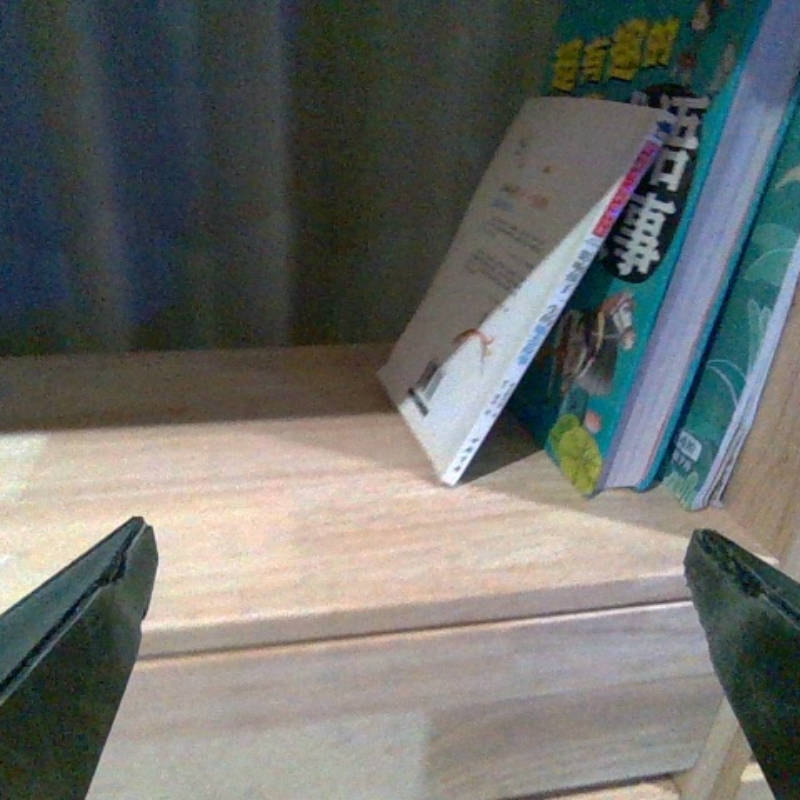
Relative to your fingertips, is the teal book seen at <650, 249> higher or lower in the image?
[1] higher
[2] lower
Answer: 1
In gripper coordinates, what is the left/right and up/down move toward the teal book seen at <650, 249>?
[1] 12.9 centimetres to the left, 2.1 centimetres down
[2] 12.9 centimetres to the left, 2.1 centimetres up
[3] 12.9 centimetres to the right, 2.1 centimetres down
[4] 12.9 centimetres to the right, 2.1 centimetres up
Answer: 3
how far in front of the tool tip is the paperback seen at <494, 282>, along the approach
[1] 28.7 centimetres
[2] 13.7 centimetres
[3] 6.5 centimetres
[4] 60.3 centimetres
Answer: 1
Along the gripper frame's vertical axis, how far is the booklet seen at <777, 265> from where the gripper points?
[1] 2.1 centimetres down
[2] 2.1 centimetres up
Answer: 1
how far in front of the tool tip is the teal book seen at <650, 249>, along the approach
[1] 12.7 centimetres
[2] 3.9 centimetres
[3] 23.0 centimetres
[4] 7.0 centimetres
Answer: 3
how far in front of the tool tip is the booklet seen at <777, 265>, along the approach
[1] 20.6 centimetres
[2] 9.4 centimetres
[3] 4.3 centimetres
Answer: 1
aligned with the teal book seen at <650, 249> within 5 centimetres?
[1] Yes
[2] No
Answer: 2
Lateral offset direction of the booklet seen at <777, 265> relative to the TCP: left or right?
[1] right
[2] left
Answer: 1
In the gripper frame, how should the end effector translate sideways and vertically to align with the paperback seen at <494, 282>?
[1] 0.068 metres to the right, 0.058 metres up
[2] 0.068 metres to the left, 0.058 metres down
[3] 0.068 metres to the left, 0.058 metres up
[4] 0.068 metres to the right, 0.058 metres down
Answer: 4
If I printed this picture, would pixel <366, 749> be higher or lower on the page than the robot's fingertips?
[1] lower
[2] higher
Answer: 1
